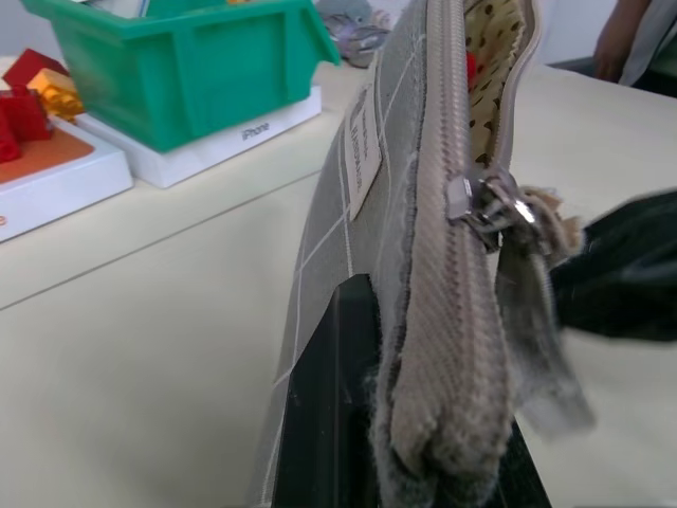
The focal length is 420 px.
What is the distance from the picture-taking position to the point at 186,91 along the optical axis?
26.3 cm

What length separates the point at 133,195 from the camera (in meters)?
0.283

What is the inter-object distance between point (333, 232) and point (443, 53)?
60 mm

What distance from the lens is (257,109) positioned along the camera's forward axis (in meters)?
0.324

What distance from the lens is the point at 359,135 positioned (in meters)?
0.132

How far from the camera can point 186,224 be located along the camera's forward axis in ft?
0.846

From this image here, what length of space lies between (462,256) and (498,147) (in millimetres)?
31

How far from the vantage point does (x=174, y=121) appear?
0.270m

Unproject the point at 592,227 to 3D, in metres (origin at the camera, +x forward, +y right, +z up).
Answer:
(0.088, 0.054, 0.006)

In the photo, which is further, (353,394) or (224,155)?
(224,155)

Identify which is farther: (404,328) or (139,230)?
(139,230)

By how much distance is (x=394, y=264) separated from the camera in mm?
70

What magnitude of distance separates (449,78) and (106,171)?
0.834 ft

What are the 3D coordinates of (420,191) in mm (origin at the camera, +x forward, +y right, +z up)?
(69, 14, 11)

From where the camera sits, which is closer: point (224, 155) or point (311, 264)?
point (311, 264)

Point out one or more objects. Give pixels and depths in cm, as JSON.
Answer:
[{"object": "zipper", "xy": [457, 139], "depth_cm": 7.4}, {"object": "metal slider", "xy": [489, 204], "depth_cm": 6.1}]

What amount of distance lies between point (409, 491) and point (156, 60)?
0.870 ft

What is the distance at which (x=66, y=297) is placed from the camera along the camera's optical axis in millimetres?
206
